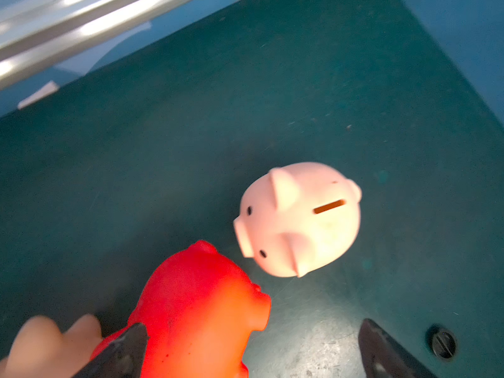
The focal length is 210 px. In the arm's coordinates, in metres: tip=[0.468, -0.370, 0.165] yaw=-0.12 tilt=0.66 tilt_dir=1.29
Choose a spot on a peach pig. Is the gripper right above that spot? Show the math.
Peach pig: pixel (302, 219)
Where the gripper would land: (241, 285)
Offset right in the image ≈ 0.047 m
Offset up in the image ≈ 0.045 m
Image right, in the arm's axes = (cos(yaw), sin(yaw)) = (cos(-0.12), sin(-0.12)) = (0.993, -0.120)
Image up, in the arm's axes = (-sin(yaw), cos(yaw)) = (0.120, 0.993)
Move = offset right · image right + offset up · image up = 0.047 · (0.993, -0.120) + 0.045 · (0.120, 0.993) = (0.052, 0.039) m
Goal = tip + move = (0.468, -0.370) + (0.052, 0.039) = (0.520, -0.331) m
Distance to move = √(0.052² + 0.039²) = 0.065 m
Lined up (within 0.02 m)? 0.065 ≥ 0.02, so no
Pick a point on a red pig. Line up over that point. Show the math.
Red pig: pixel (193, 311)
Where the gripper would land: (241, 285)
Offset right in the image ≈ -0.033 m
Offset up in the image ≈ -0.012 m
Image right, in the arm's axes = (cos(yaw), sin(yaw)) = (cos(-0.12), sin(-0.12)) = (0.993, -0.120)
Image up, in the arm's axes = (-sin(yaw), cos(yaw)) = (0.120, 0.993)
Move = offset right · image right + offset up · image up = -0.033 · (0.993, -0.120) + (-0.012) · (0.120, 0.993) = (-0.034, -0.008) m
Goal = tip + move = (0.468, -0.370) + (-0.034, -0.008) = (0.434, -0.378) m
Distance to move = √((-0.034)² + (-0.008)²) = 0.035 m
Lined up to begin with (within 0.02 m)? 0.035 ≥ 0.02, so no
